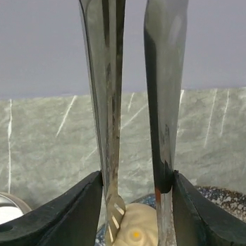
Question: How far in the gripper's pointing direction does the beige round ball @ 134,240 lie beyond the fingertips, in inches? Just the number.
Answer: 0.7

